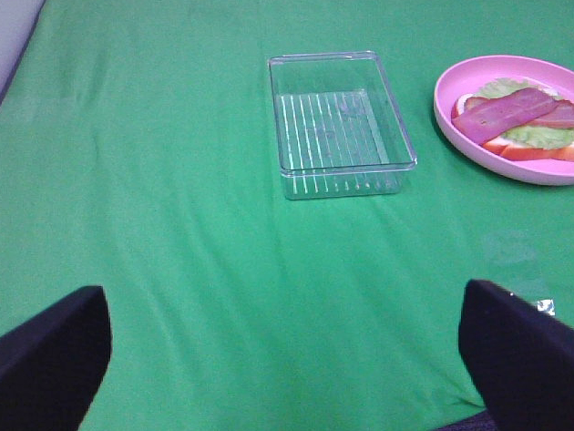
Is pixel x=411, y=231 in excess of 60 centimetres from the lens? no
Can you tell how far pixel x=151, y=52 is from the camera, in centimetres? ~61.9 centimetres
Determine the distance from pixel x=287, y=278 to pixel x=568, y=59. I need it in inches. ~20.5 inches
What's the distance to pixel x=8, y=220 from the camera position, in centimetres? ~44.3 centimetres
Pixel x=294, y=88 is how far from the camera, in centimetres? ~56.8 centimetres
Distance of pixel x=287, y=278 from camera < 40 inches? yes
